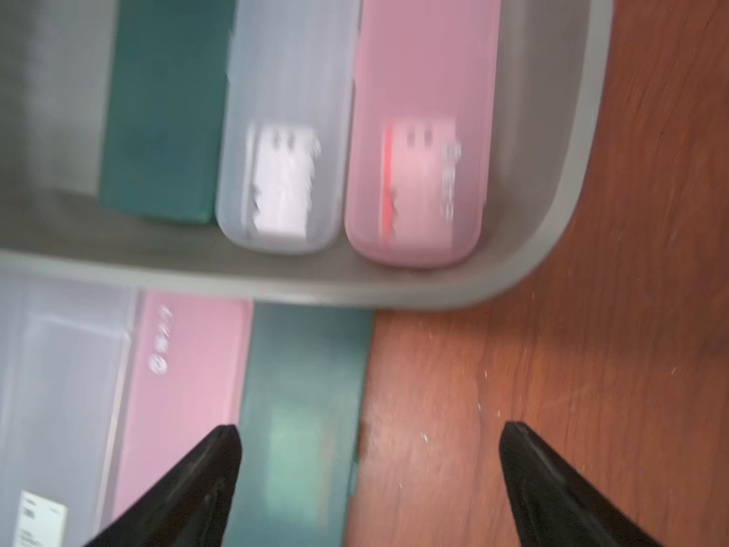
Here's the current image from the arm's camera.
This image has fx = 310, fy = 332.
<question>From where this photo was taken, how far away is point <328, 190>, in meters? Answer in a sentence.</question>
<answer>In this image, the depth of point <328, 190> is roughly 0.172 m.</answer>
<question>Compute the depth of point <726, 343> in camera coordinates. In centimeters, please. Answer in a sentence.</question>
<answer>From where the picture was taken, point <726, 343> is about 16.6 cm away.</answer>
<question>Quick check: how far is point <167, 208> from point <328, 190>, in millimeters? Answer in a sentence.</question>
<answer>The real-world distance between point <167, 208> and point <328, 190> is approximately 100 mm.</answer>
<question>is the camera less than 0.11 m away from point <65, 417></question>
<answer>no</answer>
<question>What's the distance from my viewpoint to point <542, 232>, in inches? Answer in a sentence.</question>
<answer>In this image, the depth of point <542, 232> is roughly 4.7 in.</answer>
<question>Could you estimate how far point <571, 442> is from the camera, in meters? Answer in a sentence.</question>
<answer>From the viewpoint of this photo, point <571, 442> is 0.176 m away.</answer>
